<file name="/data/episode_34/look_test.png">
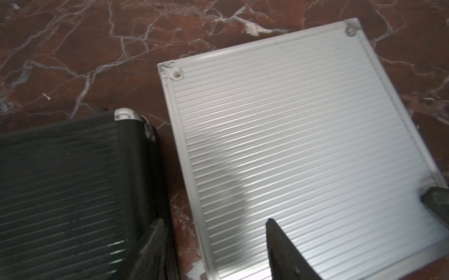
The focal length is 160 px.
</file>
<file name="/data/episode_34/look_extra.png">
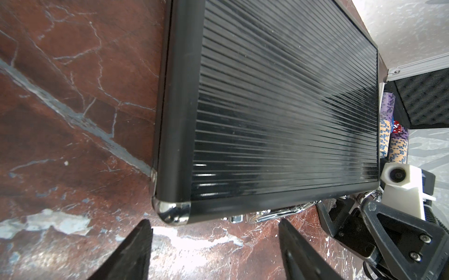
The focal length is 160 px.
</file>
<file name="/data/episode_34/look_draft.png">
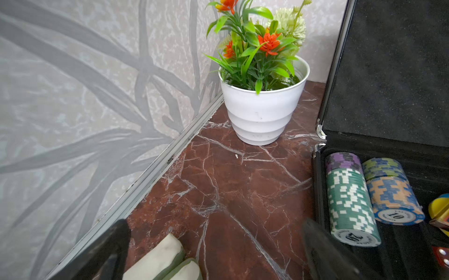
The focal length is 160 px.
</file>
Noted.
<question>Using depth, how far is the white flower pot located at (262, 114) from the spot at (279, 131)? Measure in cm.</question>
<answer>6.6</answer>
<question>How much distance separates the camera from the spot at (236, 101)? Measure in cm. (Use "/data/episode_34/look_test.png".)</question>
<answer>13.4</answer>
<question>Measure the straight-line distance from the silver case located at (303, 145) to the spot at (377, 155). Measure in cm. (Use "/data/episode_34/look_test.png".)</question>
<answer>6.3</answer>
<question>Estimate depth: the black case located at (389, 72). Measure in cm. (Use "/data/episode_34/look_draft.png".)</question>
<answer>19.3</answer>
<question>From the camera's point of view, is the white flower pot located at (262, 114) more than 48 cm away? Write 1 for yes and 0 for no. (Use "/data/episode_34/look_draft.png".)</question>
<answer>0</answer>
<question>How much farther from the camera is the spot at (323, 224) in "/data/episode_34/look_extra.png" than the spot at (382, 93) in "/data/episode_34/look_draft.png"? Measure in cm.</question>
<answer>4.8</answer>
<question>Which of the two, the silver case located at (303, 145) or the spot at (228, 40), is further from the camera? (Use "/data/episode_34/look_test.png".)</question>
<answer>spot at (228, 40)</answer>
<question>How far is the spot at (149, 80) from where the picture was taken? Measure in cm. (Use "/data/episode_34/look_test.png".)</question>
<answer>20.2</answer>
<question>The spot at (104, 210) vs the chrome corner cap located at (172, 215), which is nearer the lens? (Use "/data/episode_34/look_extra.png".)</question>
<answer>chrome corner cap located at (172, 215)</answer>
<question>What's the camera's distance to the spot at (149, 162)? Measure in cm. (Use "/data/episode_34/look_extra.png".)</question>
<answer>12.9</answer>
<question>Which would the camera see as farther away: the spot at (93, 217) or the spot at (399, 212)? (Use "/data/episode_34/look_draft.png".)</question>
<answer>spot at (93, 217)</answer>
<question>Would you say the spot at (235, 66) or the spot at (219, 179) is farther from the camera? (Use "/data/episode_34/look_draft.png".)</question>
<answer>spot at (219, 179)</answer>
